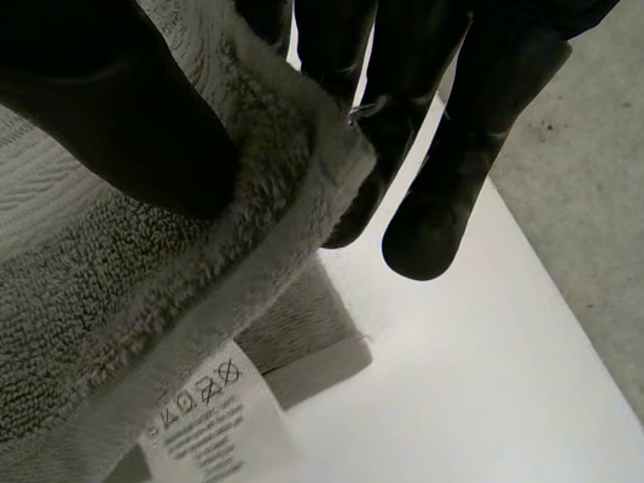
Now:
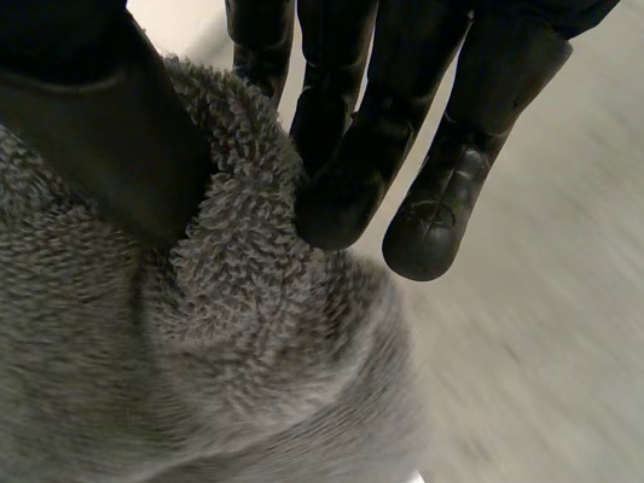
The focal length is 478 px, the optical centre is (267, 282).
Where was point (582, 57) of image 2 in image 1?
out of view
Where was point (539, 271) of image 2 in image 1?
out of view
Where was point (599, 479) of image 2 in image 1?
out of view
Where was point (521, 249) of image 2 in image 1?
out of view
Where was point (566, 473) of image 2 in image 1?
out of view
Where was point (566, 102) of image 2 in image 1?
out of view
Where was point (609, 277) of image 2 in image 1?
out of view
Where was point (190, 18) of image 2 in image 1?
out of view
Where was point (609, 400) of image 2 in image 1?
out of view
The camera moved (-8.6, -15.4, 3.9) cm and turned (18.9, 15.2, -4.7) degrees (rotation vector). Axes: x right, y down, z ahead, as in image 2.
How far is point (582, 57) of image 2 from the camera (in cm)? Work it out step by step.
In image 1: out of view, so can't triangulate
Depth by eye: about 54.3 cm
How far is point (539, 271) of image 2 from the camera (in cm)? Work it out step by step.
In image 1: out of view, so can't triangulate
Depth by eye: about 53.7 cm
